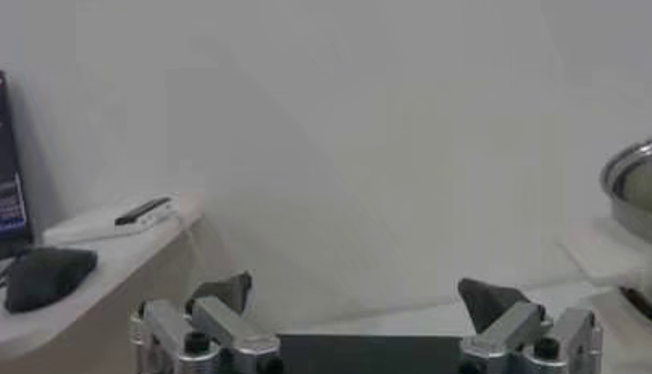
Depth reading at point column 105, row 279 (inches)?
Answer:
21.1 inches
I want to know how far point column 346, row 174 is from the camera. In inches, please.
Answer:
27.9 inches
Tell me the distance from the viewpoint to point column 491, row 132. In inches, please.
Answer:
26.1 inches
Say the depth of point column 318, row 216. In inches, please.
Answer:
28.7 inches
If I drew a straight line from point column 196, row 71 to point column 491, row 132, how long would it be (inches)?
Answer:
15.6 inches
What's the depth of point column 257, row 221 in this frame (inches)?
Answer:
29.4 inches
